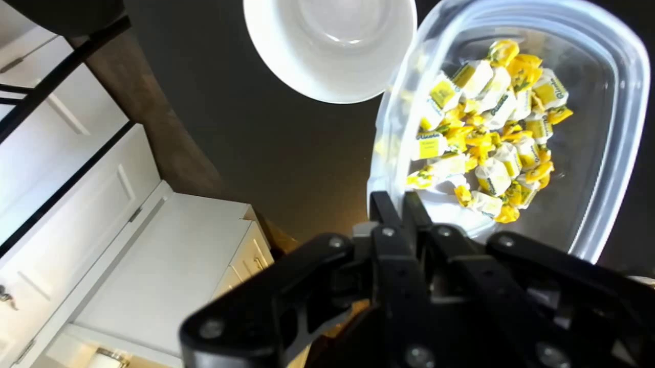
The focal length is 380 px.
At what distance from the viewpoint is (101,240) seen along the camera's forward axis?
2.07 metres

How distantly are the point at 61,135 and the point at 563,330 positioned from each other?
80.15 inches

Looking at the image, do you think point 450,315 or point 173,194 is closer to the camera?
point 450,315

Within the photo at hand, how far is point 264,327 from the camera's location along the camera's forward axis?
87mm

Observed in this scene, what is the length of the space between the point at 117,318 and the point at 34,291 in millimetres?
407

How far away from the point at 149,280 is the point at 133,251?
0.829ft

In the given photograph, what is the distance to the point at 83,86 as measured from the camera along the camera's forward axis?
170.2 centimetres

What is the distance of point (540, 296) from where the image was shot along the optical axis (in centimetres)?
11.1

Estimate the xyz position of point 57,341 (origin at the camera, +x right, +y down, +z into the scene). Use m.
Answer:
(-1.395, 0.804, 1.929)

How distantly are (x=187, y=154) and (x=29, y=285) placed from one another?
0.94m

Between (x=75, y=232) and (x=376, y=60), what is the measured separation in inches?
78.82

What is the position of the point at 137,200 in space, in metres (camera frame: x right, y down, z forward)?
(-1.156, 0.095, 2.260)

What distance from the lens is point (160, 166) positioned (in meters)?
2.32

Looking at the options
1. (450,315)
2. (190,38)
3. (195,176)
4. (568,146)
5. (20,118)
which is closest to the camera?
(450,315)

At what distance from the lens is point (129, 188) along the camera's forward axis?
84.89 inches

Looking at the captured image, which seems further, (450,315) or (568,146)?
(568,146)

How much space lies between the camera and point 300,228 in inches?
31.50

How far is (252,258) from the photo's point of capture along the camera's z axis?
7.812ft

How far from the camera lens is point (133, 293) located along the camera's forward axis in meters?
2.06

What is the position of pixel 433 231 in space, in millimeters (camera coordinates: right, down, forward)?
(36, 16, 130)

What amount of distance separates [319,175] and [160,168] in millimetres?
1985

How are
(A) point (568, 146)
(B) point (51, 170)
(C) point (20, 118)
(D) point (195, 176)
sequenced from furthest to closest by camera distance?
(D) point (195, 176) → (B) point (51, 170) → (C) point (20, 118) → (A) point (568, 146)

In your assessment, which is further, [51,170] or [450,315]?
[51,170]
